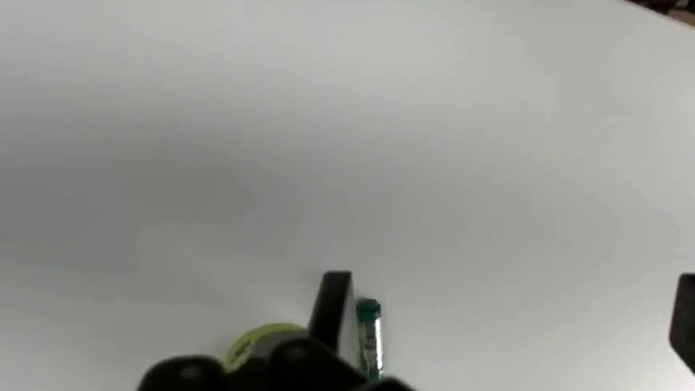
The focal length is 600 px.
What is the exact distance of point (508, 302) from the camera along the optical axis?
48.7 centimetres

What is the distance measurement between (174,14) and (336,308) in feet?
0.996

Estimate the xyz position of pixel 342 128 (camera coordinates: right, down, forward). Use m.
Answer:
(-0.003, -0.046, 0.423)

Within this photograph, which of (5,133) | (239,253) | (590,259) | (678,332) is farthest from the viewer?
(590,259)

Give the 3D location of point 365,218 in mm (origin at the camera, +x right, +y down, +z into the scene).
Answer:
(13, 17, 443)

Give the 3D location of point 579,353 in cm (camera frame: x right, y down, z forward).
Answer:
(20.8, 14.2, 51.5)

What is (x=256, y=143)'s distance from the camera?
41.4cm

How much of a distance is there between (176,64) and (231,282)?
152mm

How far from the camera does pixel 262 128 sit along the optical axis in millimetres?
412

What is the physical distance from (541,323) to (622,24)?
25.1cm

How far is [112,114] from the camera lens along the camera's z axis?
15.47 inches

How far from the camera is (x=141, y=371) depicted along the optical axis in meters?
0.439

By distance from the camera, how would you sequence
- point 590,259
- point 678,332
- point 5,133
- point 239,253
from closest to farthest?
1. point 678,332
2. point 5,133
3. point 239,253
4. point 590,259

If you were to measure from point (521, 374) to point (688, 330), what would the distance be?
391mm

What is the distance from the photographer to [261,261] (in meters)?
0.436

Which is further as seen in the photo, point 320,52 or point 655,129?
point 655,129

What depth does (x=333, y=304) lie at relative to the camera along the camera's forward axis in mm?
136

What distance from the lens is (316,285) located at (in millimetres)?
449

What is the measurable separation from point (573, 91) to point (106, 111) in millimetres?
329

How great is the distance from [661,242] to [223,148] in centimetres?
37.7

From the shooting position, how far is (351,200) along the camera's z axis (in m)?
0.437

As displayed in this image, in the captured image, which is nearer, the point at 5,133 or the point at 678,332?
the point at 678,332

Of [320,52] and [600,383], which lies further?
[600,383]
